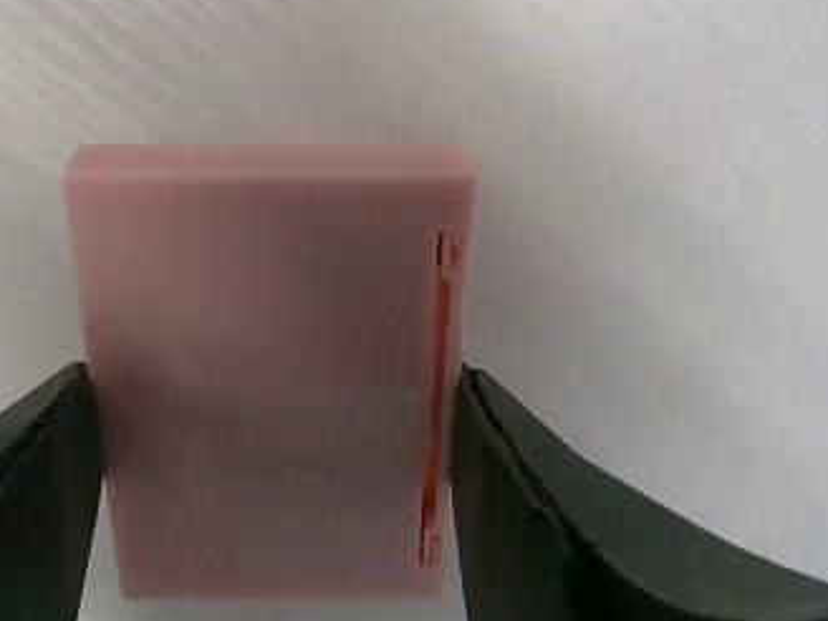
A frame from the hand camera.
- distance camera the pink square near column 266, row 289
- About 0.138 m from the camera.
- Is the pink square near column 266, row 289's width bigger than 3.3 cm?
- yes
